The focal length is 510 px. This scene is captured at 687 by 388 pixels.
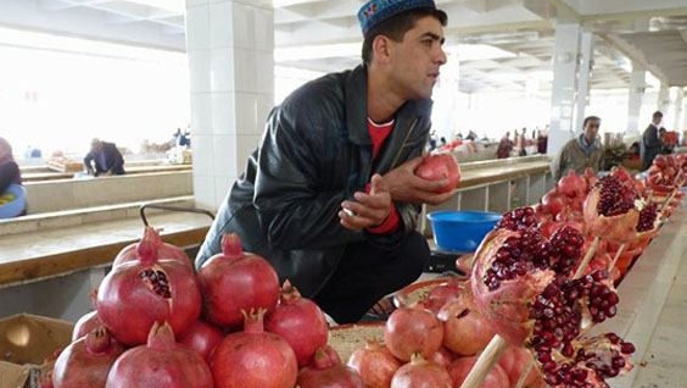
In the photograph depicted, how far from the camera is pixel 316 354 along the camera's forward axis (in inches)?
31.5

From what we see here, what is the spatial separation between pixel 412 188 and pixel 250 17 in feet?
8.82

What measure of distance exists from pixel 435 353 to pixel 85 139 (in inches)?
666

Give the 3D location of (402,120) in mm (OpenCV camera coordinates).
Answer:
(228, -284, 1974)

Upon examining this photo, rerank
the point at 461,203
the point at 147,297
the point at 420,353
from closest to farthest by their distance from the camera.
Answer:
the point at 147,297
the point at 420,353
the point at 461,203

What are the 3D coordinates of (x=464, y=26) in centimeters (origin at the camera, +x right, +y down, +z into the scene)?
(267, -369, 1134)

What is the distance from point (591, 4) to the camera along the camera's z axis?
10328 millimetres

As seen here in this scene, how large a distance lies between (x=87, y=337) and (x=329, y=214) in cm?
105

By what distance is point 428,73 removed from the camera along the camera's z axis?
6.08ft

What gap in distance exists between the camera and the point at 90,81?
1501 cm

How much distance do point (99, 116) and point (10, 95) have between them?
2613 millimetres

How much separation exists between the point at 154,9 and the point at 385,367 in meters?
12.0

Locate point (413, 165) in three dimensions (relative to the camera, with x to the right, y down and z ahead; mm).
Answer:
(222, -91, 1622)

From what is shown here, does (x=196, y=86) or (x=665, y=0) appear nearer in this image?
(x=196, y=86)

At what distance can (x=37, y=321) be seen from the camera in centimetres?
230

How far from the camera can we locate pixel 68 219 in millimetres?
3417

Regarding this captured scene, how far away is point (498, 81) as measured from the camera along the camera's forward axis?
89.7 ft

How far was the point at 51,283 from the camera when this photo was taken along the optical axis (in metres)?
2.83

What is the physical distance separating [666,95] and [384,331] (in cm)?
3067

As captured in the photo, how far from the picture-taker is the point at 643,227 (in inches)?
53.4

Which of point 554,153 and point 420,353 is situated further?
point 554,153

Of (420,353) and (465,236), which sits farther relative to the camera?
(465,236)

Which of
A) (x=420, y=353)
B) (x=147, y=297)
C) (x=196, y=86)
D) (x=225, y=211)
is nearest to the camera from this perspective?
(x=147, y=297)
